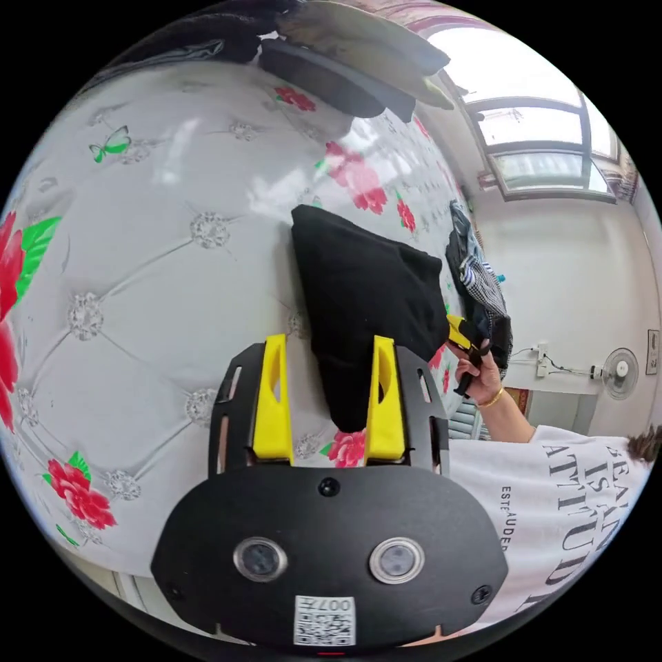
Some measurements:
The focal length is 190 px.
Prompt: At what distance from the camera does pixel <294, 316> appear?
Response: about 7.3 in

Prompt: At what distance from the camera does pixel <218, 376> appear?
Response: about 5.5 in

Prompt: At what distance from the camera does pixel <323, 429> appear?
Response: about 7.8 in

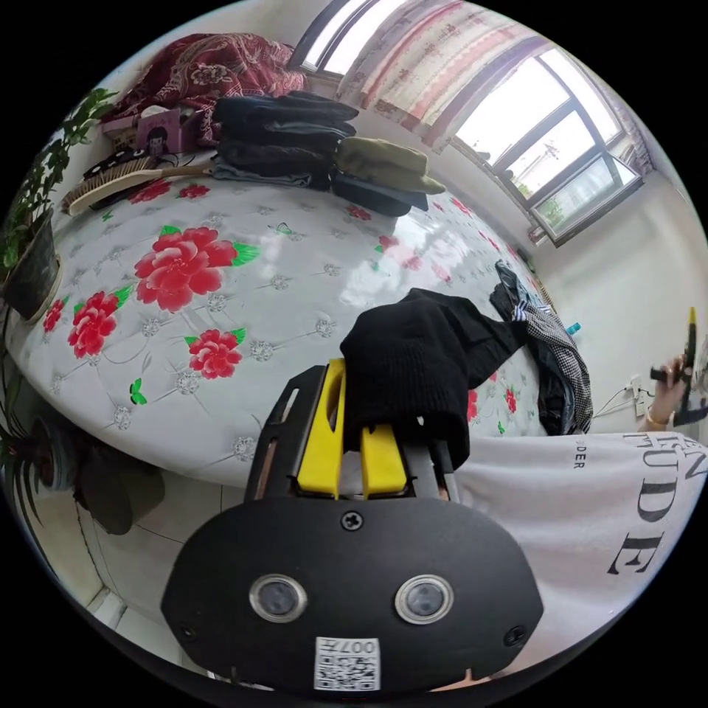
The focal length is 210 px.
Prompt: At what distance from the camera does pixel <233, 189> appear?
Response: about 16.2 in

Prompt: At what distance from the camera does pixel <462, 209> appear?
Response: about 51.4 in

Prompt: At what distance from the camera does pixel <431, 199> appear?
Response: about 40.8 in

